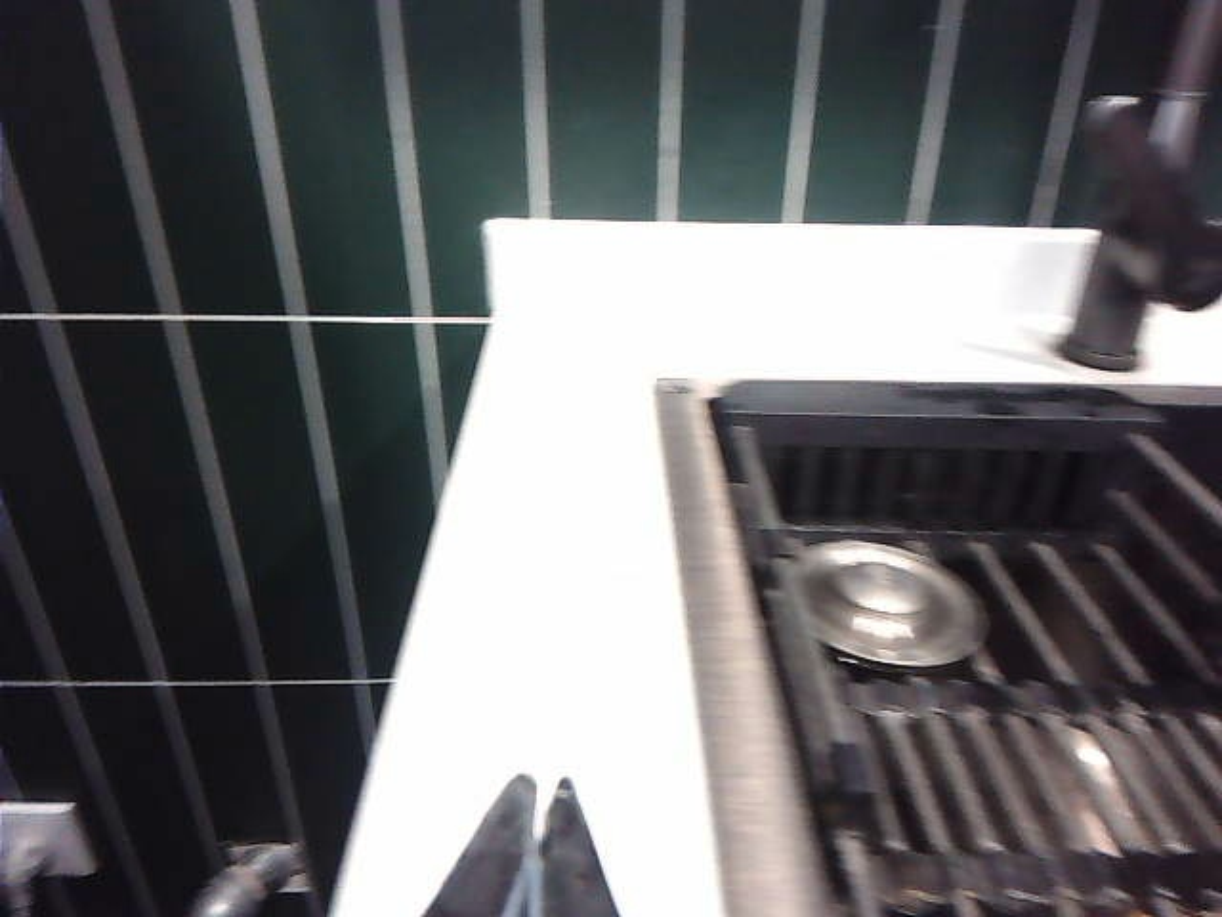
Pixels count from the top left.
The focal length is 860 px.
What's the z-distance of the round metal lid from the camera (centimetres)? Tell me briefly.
37.6 centimetres, roughly.

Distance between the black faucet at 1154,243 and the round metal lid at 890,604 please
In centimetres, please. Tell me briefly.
Roughly 21.5 centimetres.

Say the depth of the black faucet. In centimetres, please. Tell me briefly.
41.0 centimetres or so.

